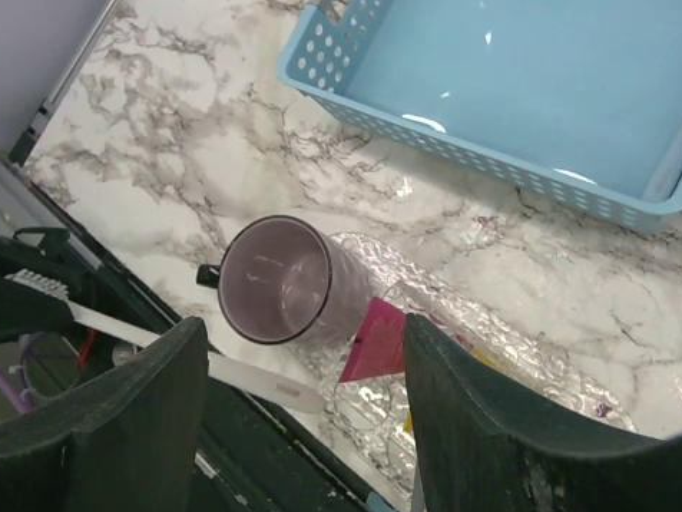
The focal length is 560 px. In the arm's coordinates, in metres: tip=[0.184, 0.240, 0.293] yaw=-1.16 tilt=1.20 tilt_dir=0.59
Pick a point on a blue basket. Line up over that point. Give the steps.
Blue basket: at (540, 46)
Where the gripper would land: (488, 385)
Gap right in the picture ≈ 0.064 m
Gap up in the picture ≈ 0.250 m
Picture right, in the arm's axes = (cos(yaw), sin(yaw)) = (cos(-1.16), sin(-1.16)) = (0.399, -0.917)
Picture up, in the arm's axes = (-sin(yaw), cos(yaw)) = (0.917, 0.399)
Move = gap right × picture right + gap up × picture up = 0.064 × (0.399, -0.917) + 0.250 × (0.917, 0.399) = (0.255, 0.041) m
Goal = tip + move = (0.184, 0.240) + (0.255, 0.041) = (0.439, 0.281) m
Length of the move = √(0.255² + 0.041²) = 0.258 m
Lined up already (within 0.02 m)? 0.258 ≥ 0.02, so no
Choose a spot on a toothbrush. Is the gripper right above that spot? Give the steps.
Toothbrush: at (674, 161)
Where the gripper would land: (488, 385)
Gap right in the picture ≈ 0.135 m
Gap up in the picture ≈ 0.140 m
Picture right, in the arm's axes = (cos(yaw), sin(yaw)) = (cos(-1.16), sin(-1.16)) = (0.399, -0.917)
Picture up, in the arm's axes = (-sin(yaw), cos(yaw)) = (0.917, 0.399)
Move = gap right × picture right + gap up × picture up = 0.135 × (0.399, -0.917) + 0.140 × (0.917, 0.399) = (0.182, -0.068) m
Goal = tip + move = (0.184, 0.240) + (0.182, -0.068) = (0.366, 0.172) m
Length of the move = √(0.182² + (-0.068)²) = 0.194 m
Lined up (within 0.02 m)? 0.194 ≥ 0.02, so no
